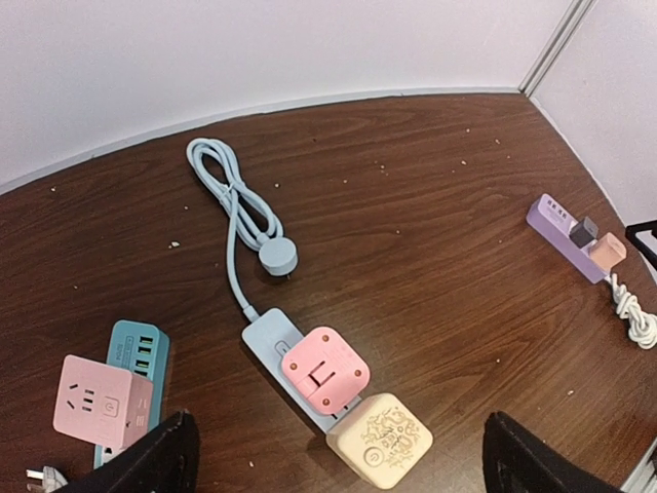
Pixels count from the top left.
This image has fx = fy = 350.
[request] If a pointer landed on the beige cube near column 380, row 440 when it was meant for the pink cube adapter, which direction would correct it, right or left?
A: right
B: left
[reply] B
[request] From the camera's view, which side of the light blue strip near column 266, row 334 should I push, right or left, to slide it away from the teal strip near column 136, row 351?
A: left
B: right
[reply] A
[request] A vertical partition drawn in the image halfway between the pink cube adapter and the beige cube near column 380, row 440 splits the picture in two. Which part holds the pink cube adapter: right or left?
A: left
B: right
[reply] A
[request] Splitting the image down the middle, would the right piece hold less or more of the teal strip near column 136, row 351 than the left piece?
A: more
B: less
[reply] B
[request] Is the gripper's horizontal pixel coordinate smaller or larger than the light blue strip near column 266, row 334's, when x is measured from the left edge of the camera image?
A: smaller
B: larger
[reply] B
